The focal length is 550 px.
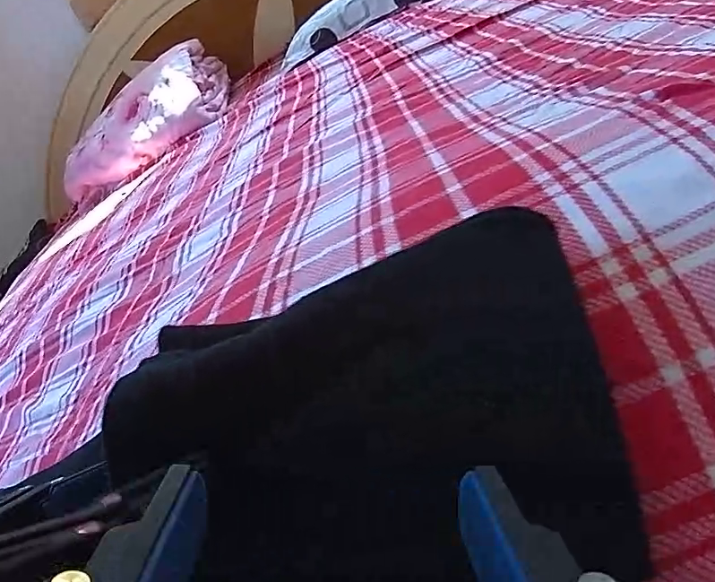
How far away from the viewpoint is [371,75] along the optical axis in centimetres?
83.8

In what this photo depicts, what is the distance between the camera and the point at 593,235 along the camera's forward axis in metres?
0.206

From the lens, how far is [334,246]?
313mm

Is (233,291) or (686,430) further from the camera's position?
(233,291)

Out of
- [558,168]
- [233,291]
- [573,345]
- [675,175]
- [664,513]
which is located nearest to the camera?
[664,513]

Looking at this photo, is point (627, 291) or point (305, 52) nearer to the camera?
point (627, 291)

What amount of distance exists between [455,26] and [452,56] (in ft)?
0.856

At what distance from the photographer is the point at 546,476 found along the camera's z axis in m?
0.138

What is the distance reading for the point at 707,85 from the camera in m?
0.236

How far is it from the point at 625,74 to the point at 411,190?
18.5 centimetres

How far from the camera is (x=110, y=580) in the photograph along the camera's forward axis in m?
0.070

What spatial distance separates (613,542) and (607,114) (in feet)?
0.750

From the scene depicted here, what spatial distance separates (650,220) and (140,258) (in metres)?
0.597

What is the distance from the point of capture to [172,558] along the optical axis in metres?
0.085

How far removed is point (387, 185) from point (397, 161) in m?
0.065

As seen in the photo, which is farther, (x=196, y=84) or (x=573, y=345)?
(x=196, y=84)

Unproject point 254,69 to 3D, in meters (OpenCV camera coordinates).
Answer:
(-0.358, -0.791, 1.821)

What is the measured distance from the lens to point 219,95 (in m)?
1.518

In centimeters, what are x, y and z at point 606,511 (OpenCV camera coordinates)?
(6.7, 5.7, 12.8)

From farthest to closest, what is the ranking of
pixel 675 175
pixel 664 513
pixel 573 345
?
pixel 675 175
pixel 573 345
pixel 664 513

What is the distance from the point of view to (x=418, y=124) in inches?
20.26

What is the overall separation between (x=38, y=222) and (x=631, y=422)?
2339mm

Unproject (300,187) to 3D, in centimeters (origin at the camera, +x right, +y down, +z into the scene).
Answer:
(-5.5, -10.1, 53.2)
